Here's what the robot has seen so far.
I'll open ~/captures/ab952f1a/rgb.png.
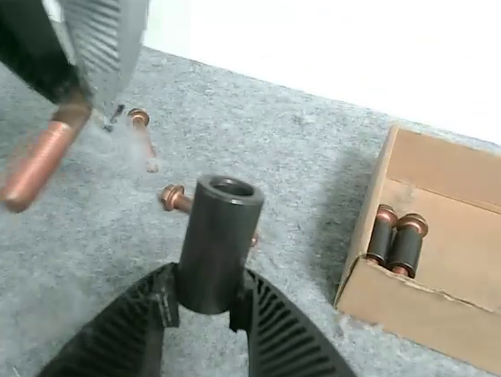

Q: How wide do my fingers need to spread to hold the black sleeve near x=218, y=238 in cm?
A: The width across the black sleeve near x=218, y=238 works out to 1.8cm.
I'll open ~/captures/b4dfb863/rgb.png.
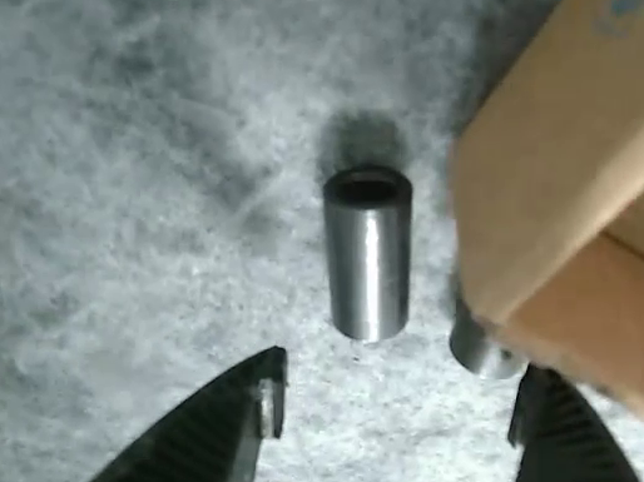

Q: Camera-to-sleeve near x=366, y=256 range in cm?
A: Along the camera's viewing axis, the sleeve near x=366, y=256 is 11.5cm out.
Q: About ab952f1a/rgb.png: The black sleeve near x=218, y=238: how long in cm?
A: The estimate for the length of the black sleeve near x=218, y=238 is 4.0cm.
